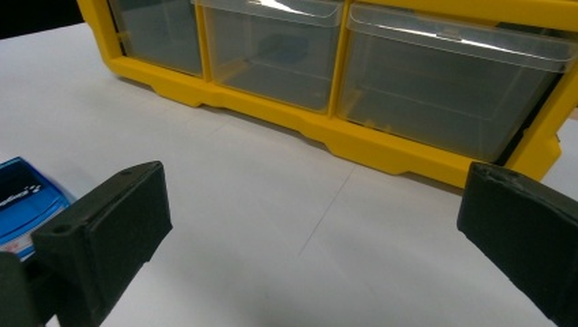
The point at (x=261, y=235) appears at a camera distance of 6.8 inches.
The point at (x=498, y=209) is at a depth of 3.0 inches.
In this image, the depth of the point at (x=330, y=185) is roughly 8.2 inches.
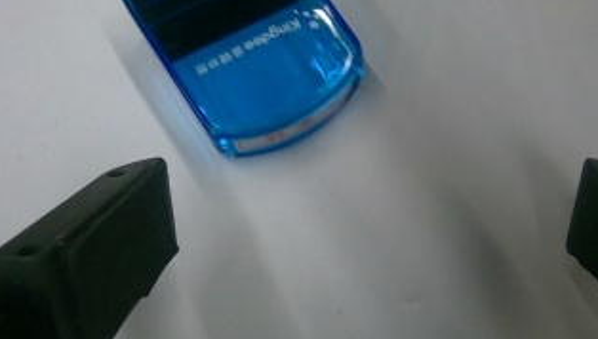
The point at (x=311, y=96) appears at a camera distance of 4.3 inches.
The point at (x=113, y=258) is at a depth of 2.8 inches.
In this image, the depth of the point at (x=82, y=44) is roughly 5.4 inches.
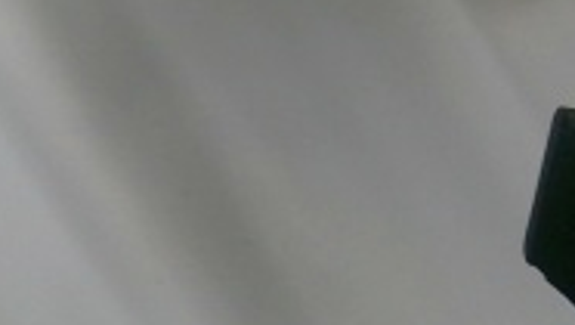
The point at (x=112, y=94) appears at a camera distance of 8.6 inches.
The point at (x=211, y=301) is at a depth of 9.2 inches.
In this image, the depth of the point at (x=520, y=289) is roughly 10.5 inches.
